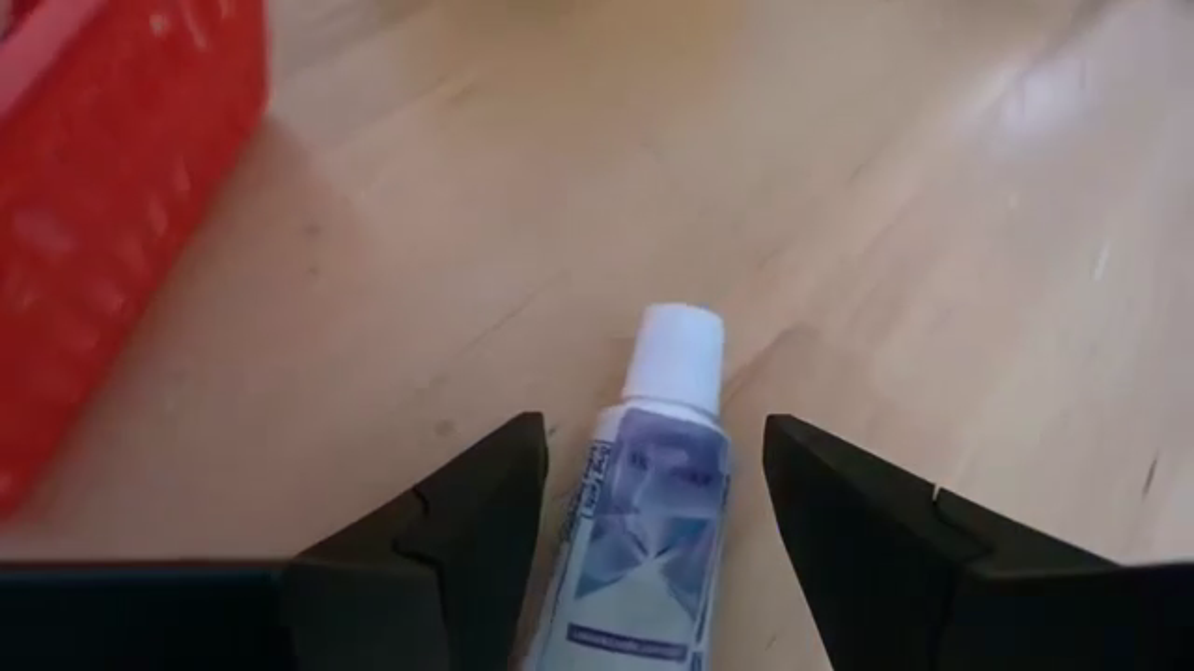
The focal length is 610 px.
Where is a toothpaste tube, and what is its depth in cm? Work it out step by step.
Pixel: (652, 489)
Opposite edges: (581, 479), (723, 523)
Span in pixels = √((723 − 581)² + (523 − 479)²) = 149 px
Physical span ≈ 2.4 cm
Distance = focal length × physical span / span in pixels = 610 × 2.4 / 149 = 9.8 cm
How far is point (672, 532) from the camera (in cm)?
9.2
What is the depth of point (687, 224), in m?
0.131
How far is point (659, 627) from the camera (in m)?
0.089
